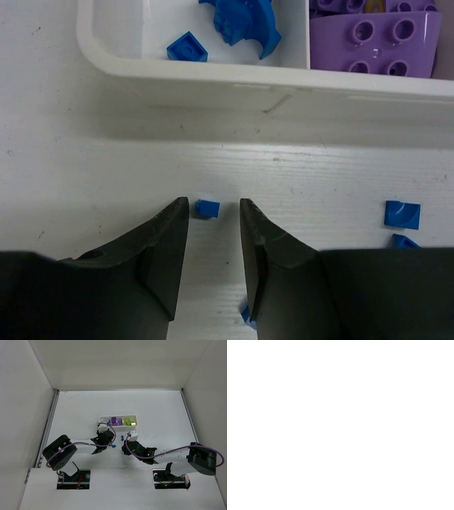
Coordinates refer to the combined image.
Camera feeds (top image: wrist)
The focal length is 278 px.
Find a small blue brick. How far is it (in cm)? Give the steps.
Position in the image: (188, 48)
Endpoints: (169, 45), (203, 47)
Apparent span = √((203 − 169)² + (47 − 45)²) = 34 px
True span ≈ 1.7 cm
Distance = focal length × true span ÷ apparent span = 278 × 1.7 ÷ 34 = 13.9 cm
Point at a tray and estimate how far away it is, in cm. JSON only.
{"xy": [234, 79], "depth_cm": 9.7}
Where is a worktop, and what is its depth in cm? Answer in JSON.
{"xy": [86, 163], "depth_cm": 14.7}
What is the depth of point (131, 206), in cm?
14.9
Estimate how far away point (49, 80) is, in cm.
14.6
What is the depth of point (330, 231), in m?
0.166
